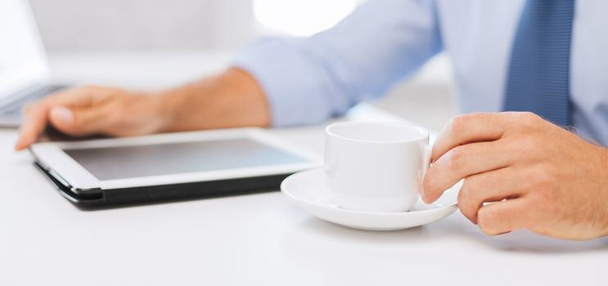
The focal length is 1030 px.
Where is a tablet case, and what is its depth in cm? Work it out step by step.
Location: (164, 191)
Edge pixels: (63, 194), (279, 186)
Apparent span = sqrt((279 - 63)^2 + (194 - 186)^2) = 216 px
True span ≈ 18.4 cm
Depth = focal length * true span / apparent span = 1030 * 18.4 / 216 = 87.7 cm
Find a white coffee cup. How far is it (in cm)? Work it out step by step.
Location: (376, 164)
Edge pixels: (325, 163), (429, 165)
Apparent span = sqrt((429 - 325)^2 + (165 - 163)^2) = 104 px
True span ≈ 8.1 cm
Depth = focal length * true span / apparent span = 1030 * 8.1 / 104 = 80.2 cm
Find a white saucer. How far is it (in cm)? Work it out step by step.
Location: (359, 220)
Edge pixels: (281, 190), (452, 212)
Apparent span = sqrt((452 - 281)^2 + (212 - 190)^2) = 172 px
True span ≈ 13.5 cm
Depth = focal length * true span / apparent span = 1030 * 13.5 / 172 = 80.8 cm
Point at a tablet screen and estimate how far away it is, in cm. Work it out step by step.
Location: (178, 158)
Edge pixels: (69, 155), (304, 158)
Apparent span = sqrt((304 - 69)^2 + (158 - 155)^2) = 235 px
True span ≈ 22.2 cm
Depth = focal length * true span / apparent span = 1030 * 22.2 / 235 = 97.3 cm
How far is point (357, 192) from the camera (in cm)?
80.8
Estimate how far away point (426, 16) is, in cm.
134.0
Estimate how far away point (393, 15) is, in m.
1.326
